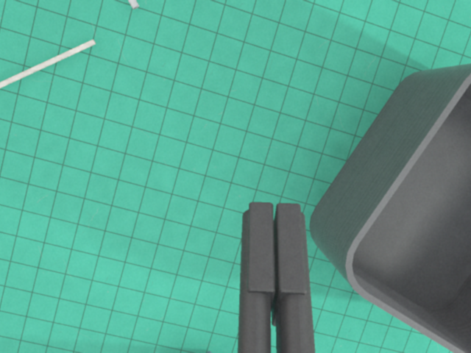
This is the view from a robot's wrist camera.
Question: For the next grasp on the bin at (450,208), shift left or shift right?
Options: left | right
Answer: right

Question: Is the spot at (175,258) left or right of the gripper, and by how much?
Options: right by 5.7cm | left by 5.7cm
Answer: left by 5.7cm

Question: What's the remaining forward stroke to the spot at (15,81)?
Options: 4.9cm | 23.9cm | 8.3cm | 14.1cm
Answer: 14.1cm

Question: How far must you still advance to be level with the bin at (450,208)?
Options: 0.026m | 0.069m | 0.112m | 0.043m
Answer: 0.112m

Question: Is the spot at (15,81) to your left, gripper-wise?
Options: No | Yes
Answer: Yes

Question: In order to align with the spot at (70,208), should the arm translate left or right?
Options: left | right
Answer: left

